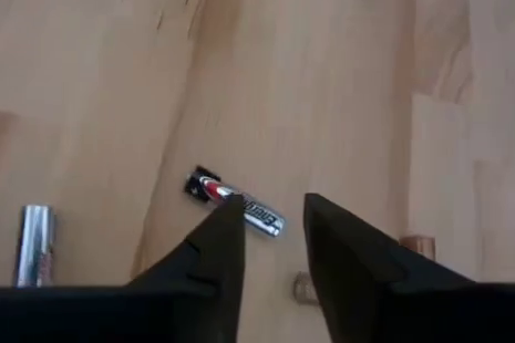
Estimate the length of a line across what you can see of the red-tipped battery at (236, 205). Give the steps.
Actual span ~ 5.1 cm
Edges: (188, 176), (280, 231)
Span in pixels = sqrt((280 - 188)**2 + (231 - 176)**2) = 107 px
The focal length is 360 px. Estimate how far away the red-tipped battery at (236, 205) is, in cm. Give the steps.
Distance = focal length * actual span / span in pixels = 360 * 5.1 / 107 = 17.2 cm
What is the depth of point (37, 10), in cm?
18.0
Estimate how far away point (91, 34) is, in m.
0.18
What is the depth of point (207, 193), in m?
0.17
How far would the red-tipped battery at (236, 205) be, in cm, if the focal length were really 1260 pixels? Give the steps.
Distance = focal length * actual span / span in pixels = 1260 * 5.1 / 107 = 60.1 cm
